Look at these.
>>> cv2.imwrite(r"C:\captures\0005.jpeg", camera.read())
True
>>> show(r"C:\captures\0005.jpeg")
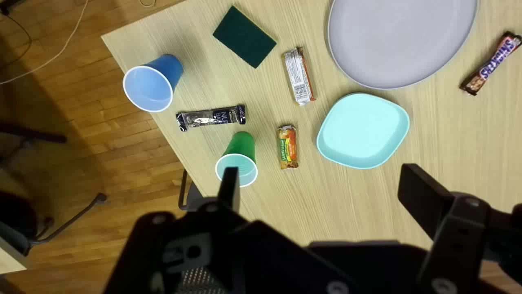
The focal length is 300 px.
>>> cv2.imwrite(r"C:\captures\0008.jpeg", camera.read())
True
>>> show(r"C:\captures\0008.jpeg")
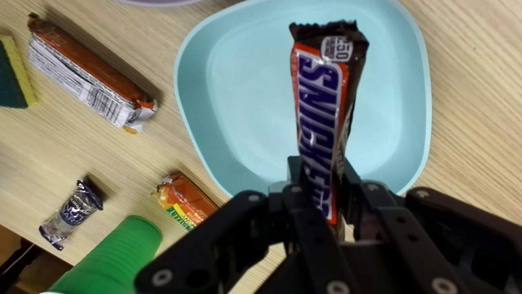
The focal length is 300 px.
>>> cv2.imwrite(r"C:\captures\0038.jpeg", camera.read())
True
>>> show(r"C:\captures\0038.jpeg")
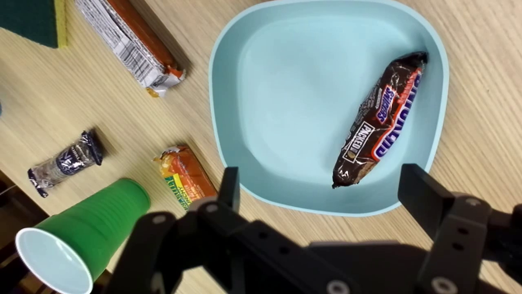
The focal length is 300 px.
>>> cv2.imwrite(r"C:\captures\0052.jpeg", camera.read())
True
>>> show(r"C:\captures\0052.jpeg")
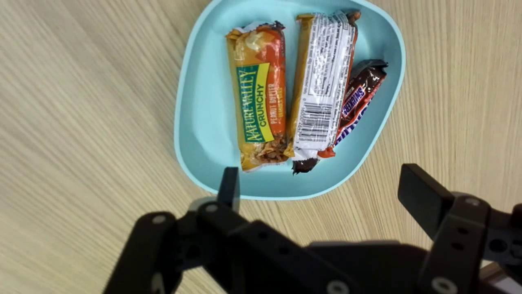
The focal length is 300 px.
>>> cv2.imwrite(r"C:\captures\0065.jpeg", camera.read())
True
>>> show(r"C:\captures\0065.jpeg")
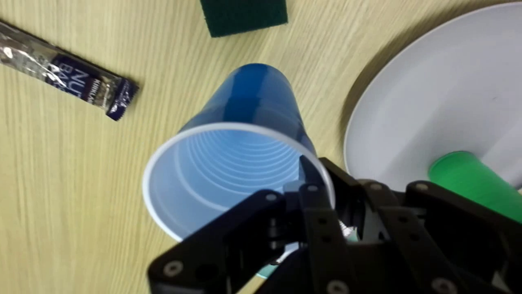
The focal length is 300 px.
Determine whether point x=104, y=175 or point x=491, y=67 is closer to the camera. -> Point x=491, y=67
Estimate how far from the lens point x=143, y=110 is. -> 12.7 inches
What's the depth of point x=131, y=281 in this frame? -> 20.1 inches
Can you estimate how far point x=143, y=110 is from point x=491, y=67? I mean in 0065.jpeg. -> 14.2 inches
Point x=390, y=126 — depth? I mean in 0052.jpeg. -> 12.8 inches
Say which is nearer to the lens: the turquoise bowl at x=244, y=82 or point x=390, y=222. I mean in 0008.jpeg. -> Point x=390, y=222
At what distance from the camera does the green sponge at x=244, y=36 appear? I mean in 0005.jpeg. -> 23.2 inches
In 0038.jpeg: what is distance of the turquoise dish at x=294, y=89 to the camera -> 10.6 inches
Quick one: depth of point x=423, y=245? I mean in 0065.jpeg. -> 3.3 inches
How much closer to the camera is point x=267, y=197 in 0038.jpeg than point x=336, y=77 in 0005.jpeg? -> 13.4 inches
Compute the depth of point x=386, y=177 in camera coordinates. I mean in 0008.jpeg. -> 10.1 inches
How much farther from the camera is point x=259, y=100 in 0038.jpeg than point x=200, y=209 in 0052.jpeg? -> 6.8 inches
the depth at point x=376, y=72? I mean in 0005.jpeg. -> 24.5 inches
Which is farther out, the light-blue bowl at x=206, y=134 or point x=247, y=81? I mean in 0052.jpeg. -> The light-blue bowl at x=206, y=134
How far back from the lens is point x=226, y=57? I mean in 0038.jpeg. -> 10.2 inches
